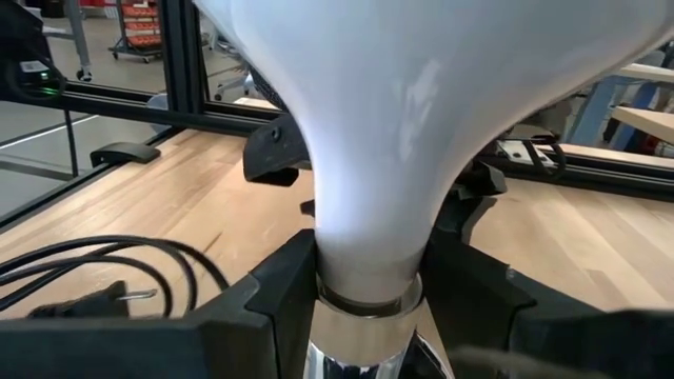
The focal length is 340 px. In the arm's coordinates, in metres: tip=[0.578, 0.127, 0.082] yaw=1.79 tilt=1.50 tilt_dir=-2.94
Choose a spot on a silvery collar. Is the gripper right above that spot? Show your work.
Silvery collar: pixel (357, 308)
Going straight down, the gripper lands: below the picture
Offset right in the picture ~ -0.004 m
Offset up in the picture ~ -0.019 m, after correcting for the viewing angle (in raw pixels, the point is above the landing spot)
Picture right, in the arm's axes = (cos(yaw), sin(yaw)) = (cos(1.79), sin(1.79)) = (-0.217, 0.976)
Picture up, in the arm's axes = (-sin(yaw), cos(yaw)) = (-0.976, -0.217)
Move = offset right * picture right + offset up * picture up = -0.004 * (-0.217, 0.976) + (-0.019) * (-0.976, -0.217) = (0.019, 0.000) m
Target = tip + move = (0.578, 0.127) + (0.019, 0.000) = (0.597, 0.127) m
Distance to move = sqrt(0.019**2 + 0.000**2) = 0.019 m
Lined up (within 0.02 m)? 0.019 < 0.02, so yes
